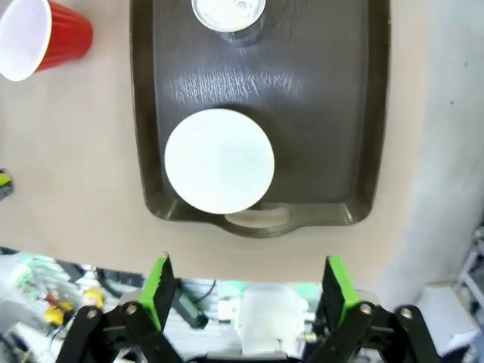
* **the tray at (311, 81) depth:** 29 cm
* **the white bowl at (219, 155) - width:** 11 cm
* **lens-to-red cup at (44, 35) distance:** 19 cm
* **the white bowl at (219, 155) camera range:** 27 cm
